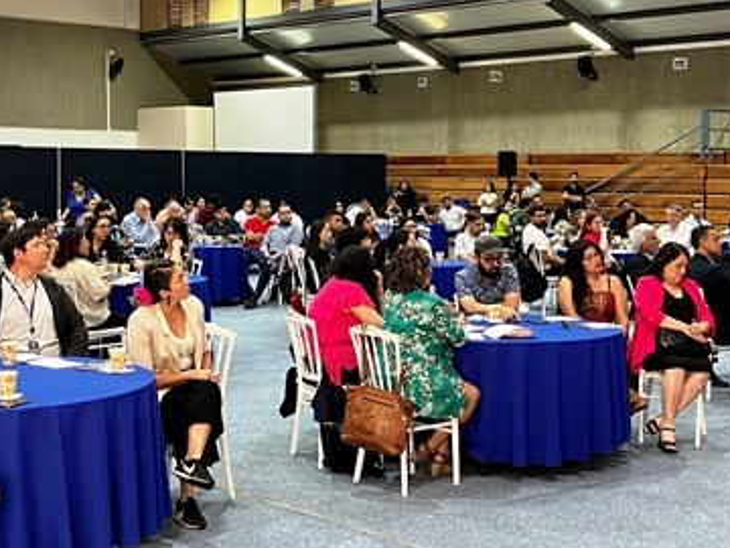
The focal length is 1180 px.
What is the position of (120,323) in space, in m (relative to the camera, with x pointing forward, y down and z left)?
(8.51, 0.36, 1.78)

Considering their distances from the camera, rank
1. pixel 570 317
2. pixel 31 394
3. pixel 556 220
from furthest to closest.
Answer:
pixel 556 220 → pixel 570 317 → pixel 31 394

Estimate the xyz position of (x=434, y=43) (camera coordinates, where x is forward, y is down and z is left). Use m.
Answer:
(19.34, -3.78, -1.14)

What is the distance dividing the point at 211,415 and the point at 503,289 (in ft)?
7.37

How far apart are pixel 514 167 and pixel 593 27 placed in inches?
99.2

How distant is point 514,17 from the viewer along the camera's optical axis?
17.6m

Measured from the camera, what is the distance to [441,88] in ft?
66.4

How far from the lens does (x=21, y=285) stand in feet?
17.0

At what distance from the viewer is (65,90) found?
69.8 ft

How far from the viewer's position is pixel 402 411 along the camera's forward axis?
504cm

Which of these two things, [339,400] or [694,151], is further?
[694,151]

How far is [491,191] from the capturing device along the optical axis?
60.2ft

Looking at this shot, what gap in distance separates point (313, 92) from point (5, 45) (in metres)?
5.50

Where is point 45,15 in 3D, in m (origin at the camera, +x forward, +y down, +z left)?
(20.85, -4.64, 5.73)

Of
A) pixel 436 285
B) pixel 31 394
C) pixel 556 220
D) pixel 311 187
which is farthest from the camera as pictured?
pixel 311 187

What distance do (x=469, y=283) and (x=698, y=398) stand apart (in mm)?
1367

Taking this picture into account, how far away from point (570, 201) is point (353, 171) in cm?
509

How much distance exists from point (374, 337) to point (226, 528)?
111 centimetres

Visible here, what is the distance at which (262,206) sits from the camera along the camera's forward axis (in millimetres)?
15606

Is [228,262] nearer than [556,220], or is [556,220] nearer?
[228,262]

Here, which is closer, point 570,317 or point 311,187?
point 570,317

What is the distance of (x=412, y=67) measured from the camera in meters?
20.6

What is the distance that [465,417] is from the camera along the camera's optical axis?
5390 mm
